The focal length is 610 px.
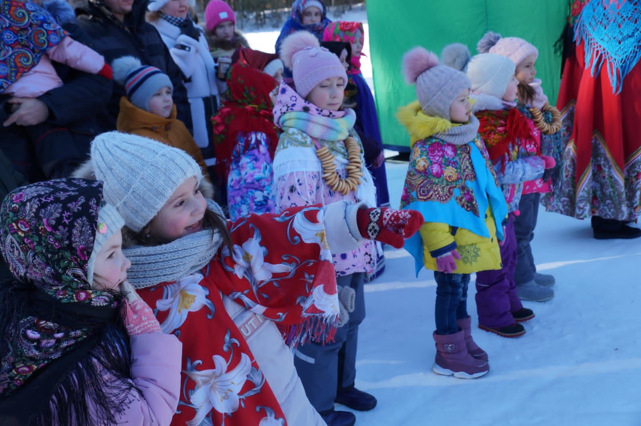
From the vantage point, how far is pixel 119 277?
127cm

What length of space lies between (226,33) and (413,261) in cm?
232

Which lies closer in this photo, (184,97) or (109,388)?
(109,388)

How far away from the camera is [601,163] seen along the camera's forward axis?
4.44 meters

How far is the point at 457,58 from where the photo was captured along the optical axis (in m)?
3.78

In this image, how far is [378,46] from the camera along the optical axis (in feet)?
22.2

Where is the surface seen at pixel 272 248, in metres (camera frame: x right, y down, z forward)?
(-0.13, 0.09, 1.59)

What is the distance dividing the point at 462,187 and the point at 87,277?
191 centimetres

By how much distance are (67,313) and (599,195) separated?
4.20 m

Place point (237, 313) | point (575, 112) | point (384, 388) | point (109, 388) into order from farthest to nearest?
1. point (575, 112)
2. point (384, 388)
3. point (237, 313)
4. point (109, 388)

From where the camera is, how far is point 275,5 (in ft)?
49.8

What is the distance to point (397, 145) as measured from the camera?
705 cm

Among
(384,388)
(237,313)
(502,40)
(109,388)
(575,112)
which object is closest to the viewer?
(109,388)

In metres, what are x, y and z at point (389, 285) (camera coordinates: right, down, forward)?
(0.47, 0.49, 4.16)

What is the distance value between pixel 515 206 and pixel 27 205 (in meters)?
2.69

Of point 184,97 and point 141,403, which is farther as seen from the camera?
point 184,97

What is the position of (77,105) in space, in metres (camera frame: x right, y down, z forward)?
(-1.10, -0.48, 2.76)

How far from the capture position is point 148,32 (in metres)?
3.60

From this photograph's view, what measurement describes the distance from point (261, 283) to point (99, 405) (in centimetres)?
55

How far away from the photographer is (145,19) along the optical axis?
3.66m

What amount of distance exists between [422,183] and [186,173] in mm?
1442

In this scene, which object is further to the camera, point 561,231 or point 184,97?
point 561,231

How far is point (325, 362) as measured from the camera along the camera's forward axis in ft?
8.39
